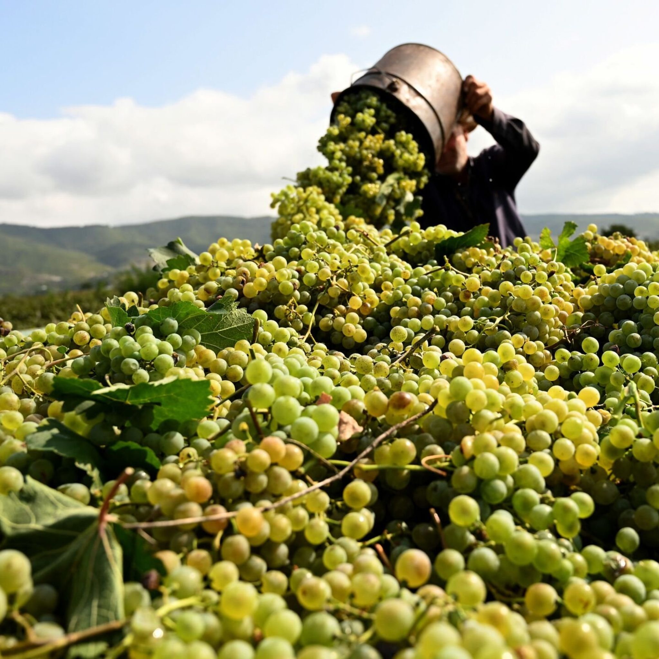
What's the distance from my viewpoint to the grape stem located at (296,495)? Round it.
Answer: 39 cm.
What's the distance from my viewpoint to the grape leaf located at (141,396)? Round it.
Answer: 43 cm.
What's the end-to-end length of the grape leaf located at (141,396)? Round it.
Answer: 9 cm.
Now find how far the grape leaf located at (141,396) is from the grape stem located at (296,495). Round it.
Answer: 11 cm.
